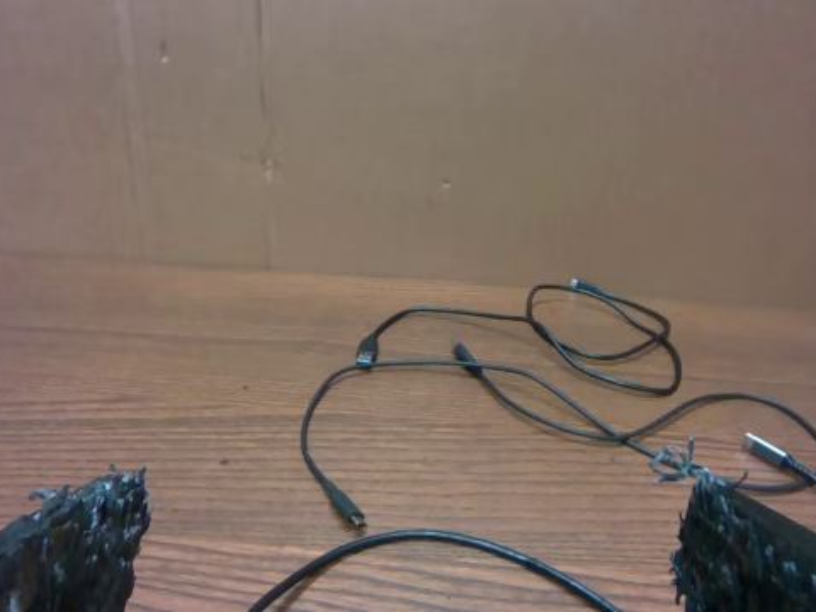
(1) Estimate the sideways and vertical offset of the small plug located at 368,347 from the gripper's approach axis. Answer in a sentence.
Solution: The sideways and vertical offset from the gripper's axis to the small plug located at 368,347 is 5 cm to the left and 16 cm down.
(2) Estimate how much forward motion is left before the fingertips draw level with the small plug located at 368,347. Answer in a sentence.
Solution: To be level with the small plug located at 368,347, the gripper must still advance 35 cm.
